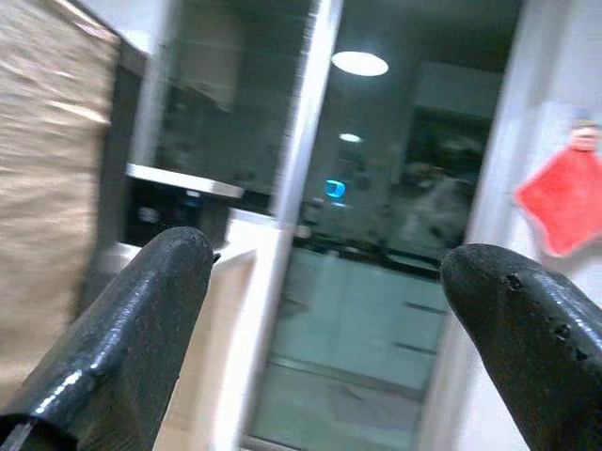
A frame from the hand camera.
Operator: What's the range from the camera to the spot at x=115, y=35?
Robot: Roughly 0.436 m from the viewpoint.
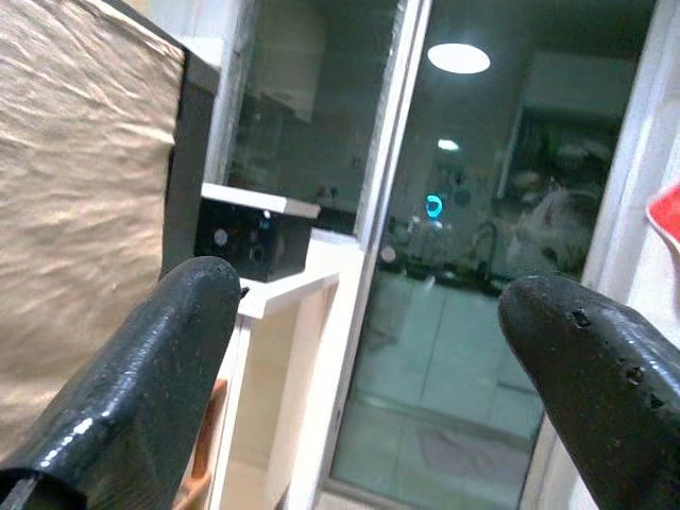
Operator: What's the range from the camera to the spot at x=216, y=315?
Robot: Roughly 0.087 m from the viewpoint.
